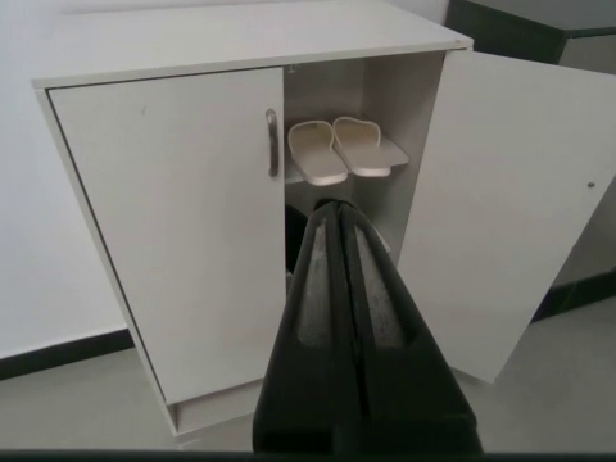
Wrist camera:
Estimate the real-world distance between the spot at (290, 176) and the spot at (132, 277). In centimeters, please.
25.0
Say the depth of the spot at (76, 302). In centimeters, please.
85.5
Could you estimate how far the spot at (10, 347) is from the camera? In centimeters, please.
86.9
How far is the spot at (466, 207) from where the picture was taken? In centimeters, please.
62.5
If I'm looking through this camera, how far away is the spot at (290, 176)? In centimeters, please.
60.2
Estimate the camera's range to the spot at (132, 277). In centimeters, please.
53.2
